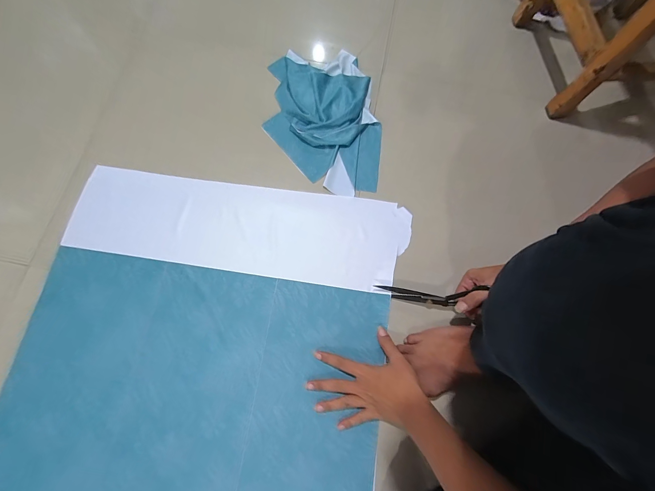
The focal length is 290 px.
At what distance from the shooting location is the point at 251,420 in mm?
495

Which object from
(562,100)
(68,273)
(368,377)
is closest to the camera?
(368,377)

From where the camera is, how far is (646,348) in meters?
0.202

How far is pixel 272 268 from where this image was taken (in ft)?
1.876

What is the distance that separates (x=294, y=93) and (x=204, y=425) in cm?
68.1

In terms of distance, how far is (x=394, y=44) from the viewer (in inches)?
29.52

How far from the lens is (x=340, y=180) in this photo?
0.614 metres

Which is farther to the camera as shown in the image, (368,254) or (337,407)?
(368,254)

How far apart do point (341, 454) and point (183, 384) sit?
0.294 meters

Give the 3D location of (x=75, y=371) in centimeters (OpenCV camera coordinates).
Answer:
(-44.7, 22.3, 51.7)

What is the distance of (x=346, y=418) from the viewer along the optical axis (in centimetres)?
48.9

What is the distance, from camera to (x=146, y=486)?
47.3 centimetres

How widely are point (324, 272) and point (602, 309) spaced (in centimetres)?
40.9

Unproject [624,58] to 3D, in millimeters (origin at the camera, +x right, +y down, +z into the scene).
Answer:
(528, -333, 520)

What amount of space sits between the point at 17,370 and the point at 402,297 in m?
0.696

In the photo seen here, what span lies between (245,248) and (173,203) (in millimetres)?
180

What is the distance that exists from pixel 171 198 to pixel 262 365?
384mm

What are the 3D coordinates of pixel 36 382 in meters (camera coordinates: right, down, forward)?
(-0.505, 0.239, 0.508)

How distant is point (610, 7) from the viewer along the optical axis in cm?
72.5

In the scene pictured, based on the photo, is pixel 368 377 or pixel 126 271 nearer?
pixel 368 377

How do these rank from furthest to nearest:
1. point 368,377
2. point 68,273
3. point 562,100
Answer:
point 562,100 → point 68,273 → point 368,377

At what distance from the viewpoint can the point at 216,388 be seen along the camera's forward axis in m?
0.510
